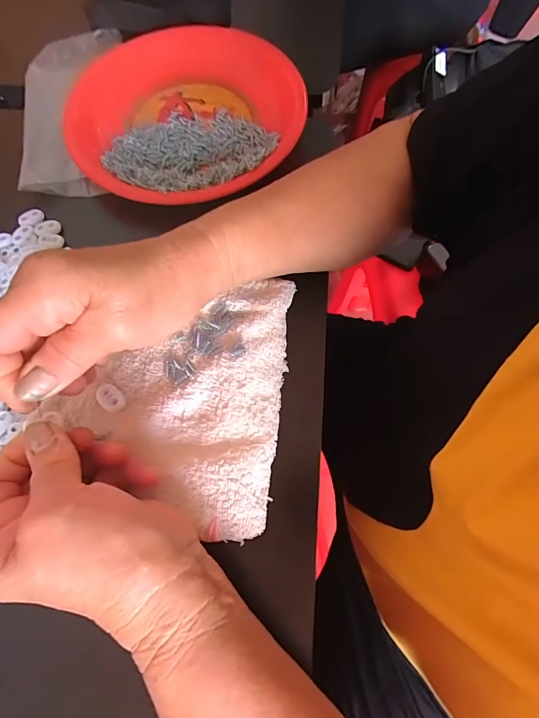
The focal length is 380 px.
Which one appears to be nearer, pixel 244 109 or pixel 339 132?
pixel 244 109

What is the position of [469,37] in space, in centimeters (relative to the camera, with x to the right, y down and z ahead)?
(50.2, -80.6, 96.1)

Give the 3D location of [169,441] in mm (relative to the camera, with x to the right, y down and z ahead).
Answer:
(-65, 54, 249)

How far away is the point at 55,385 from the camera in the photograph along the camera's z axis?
0.655 ft

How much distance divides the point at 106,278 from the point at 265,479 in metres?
0.148

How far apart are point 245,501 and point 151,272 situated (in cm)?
14.1

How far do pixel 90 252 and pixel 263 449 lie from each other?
0.148 meters

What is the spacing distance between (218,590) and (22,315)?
0.518 ft

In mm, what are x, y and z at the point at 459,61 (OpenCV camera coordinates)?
(373, -584, 752)

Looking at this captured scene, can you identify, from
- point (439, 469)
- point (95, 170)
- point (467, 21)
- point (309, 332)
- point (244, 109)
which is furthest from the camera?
point (467, 21)

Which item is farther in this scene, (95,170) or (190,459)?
(95,170)

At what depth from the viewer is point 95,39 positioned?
0.429 m

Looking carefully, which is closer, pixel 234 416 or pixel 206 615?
pixel 206 615

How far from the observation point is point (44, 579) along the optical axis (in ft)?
0.514

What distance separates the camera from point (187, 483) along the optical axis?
0.233 metres

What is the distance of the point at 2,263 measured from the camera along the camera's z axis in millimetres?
324

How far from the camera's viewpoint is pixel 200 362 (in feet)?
0.884

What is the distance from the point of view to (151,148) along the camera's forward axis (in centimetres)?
37.1

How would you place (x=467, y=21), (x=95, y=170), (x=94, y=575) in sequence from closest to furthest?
(x=94, y=575)
(x=95, y=170)
(x=467, y=21)

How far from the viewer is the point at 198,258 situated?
209mm

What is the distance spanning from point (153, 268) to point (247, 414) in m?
0.110

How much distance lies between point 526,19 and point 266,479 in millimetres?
1994

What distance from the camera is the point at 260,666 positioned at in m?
0.167
